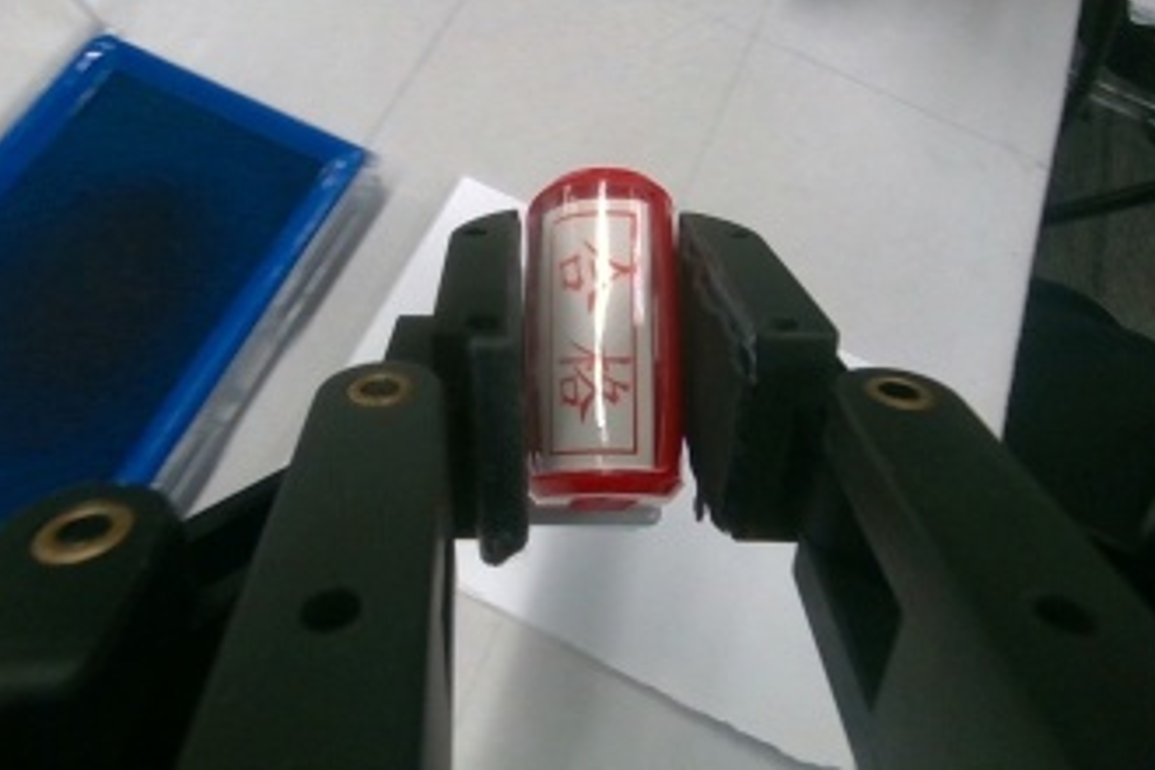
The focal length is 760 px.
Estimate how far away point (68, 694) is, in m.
0.049
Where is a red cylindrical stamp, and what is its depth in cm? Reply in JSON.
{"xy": [600, 218], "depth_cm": 10.5}
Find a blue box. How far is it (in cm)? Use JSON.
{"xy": [19, 365], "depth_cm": 17.4}
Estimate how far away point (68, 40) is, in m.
0.223
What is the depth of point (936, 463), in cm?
7.0
